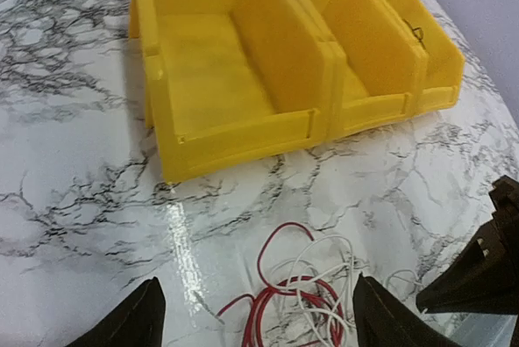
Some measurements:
quick check: the yellow plastic three-compartment bin at pixel (x=277, y=53) left or right of the tool tip
Answer: Right.
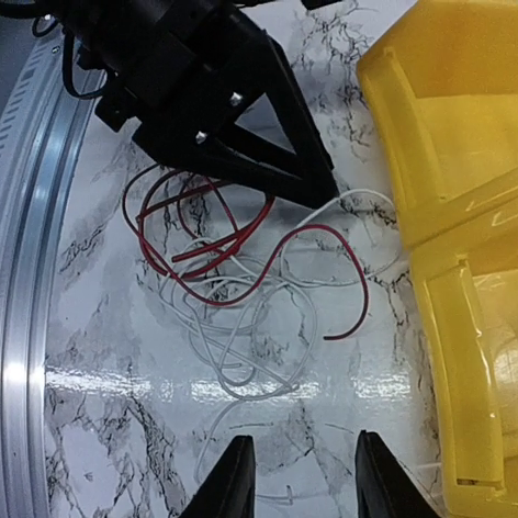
quick check: the yellow plastic three-compartment bin at pixel (x=517, y=110) left or right of the tool tip
Answer: Right.
